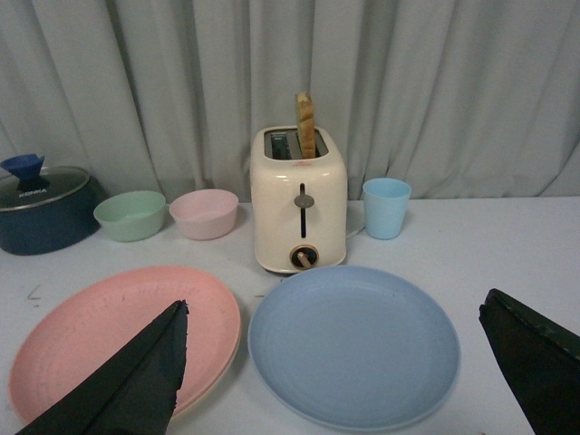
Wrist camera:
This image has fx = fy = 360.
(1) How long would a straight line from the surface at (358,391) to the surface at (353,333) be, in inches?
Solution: roughly 2.9in
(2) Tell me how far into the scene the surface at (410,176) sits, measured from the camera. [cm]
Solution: roughly 68.9cm
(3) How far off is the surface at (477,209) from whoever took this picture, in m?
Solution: roughly 0.684m
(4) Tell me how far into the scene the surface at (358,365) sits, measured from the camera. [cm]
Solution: roughly 38.6cm
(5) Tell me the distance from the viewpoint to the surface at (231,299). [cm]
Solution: roughly 43.8cm
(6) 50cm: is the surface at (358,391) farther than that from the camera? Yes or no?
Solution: no
